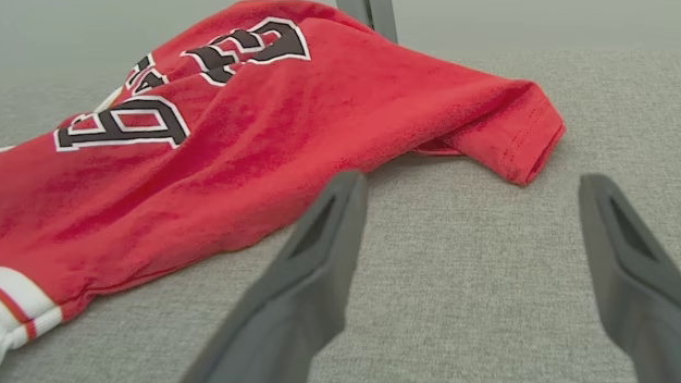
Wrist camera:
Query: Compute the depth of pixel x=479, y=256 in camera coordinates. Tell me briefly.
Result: About 23.8cm from the camera.
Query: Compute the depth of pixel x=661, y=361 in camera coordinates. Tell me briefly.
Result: About 6.7cm from the camera.
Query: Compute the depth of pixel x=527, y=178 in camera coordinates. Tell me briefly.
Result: About 26.2cm from the camera.
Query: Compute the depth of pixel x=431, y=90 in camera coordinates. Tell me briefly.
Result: About 29.8cm from the camera.
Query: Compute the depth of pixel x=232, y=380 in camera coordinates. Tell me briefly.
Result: About 7.1cm from the camera.
